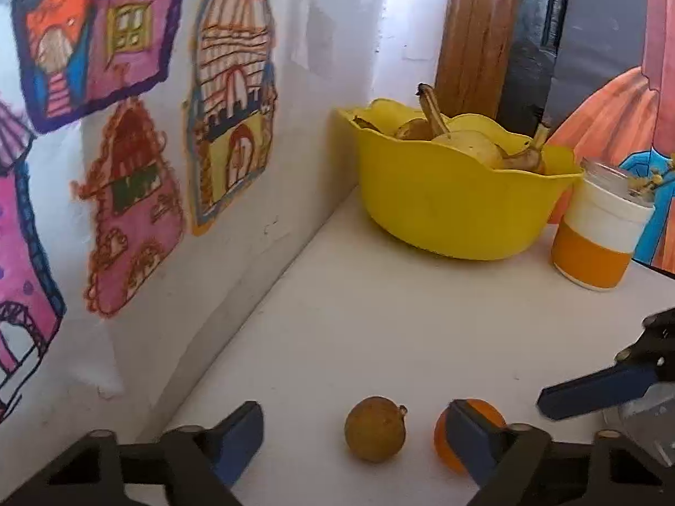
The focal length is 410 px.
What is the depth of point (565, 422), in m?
0.200
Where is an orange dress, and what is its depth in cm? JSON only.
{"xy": [655, 106], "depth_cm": 49.1}
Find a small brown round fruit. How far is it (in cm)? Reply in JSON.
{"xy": [374, 424], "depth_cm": 16.3}
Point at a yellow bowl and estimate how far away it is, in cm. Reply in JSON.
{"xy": [433, 196], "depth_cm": 27.5}
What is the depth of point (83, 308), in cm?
9.2
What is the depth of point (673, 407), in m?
0.212
